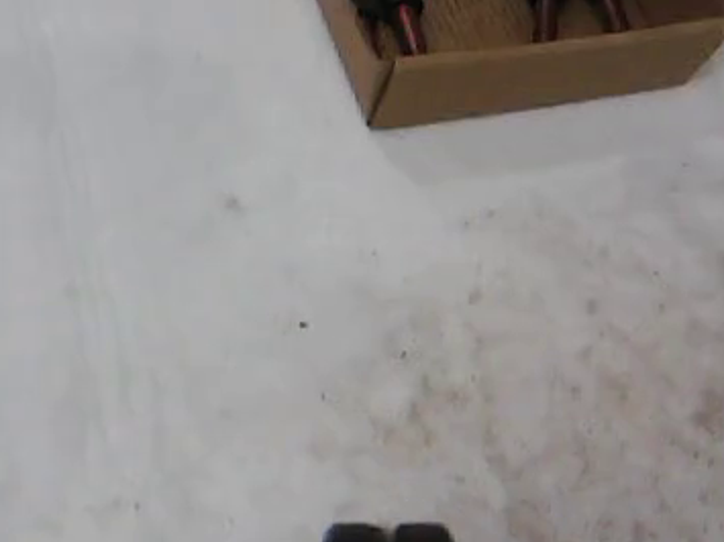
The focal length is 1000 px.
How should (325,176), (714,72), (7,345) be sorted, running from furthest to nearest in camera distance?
(714,72) → (325,176) → (7,345)

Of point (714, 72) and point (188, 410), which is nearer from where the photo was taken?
point (188, 410)

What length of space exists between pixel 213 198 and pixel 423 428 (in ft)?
0.375

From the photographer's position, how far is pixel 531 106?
0.421m

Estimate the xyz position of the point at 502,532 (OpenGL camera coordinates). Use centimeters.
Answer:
(4.6, -8.6, -32.6)

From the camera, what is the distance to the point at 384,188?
0.388m

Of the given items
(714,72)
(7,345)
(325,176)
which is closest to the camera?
(7,345)

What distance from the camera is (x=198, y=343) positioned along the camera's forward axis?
1.114ft

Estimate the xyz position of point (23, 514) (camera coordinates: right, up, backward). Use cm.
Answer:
(-10.1, -7.3, -30.1)

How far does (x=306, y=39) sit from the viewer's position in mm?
418

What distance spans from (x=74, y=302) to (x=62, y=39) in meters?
0.115

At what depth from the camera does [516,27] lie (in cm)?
44.4

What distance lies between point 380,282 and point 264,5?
5.36 inches

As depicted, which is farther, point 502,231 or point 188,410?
point 502,231

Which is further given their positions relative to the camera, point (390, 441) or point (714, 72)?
point (714, 72)

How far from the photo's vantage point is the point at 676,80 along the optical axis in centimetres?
44.1

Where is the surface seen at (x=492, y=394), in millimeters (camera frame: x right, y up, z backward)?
(46, -43, -351)

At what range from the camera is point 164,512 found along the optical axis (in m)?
0.309

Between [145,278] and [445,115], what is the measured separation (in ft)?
0.453

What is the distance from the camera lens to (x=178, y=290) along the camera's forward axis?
34.8 centimetres

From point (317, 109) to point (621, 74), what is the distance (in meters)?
0.127

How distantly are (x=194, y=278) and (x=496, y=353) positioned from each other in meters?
0.111

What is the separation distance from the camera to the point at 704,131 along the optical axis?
0.436 metres
